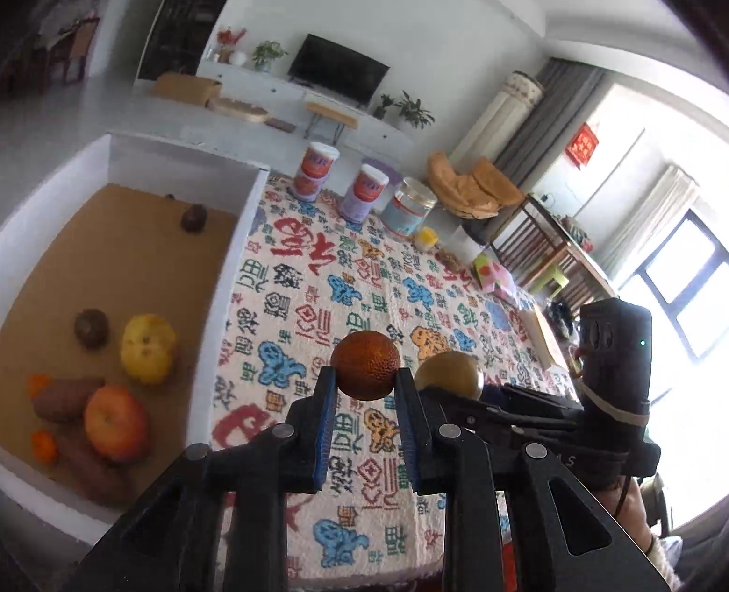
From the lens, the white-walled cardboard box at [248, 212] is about 31 centimetres away.
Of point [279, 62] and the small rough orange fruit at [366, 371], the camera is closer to the small rough orange fruit at [366, 371].
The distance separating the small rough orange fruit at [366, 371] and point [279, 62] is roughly 306 centimetres.
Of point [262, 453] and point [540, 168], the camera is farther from point [540, 168].
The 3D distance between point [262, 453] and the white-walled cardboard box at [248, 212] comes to 30 centimetres.
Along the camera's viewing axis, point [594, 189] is 216 centimetres out.
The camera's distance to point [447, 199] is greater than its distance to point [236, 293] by 163 centimetres.
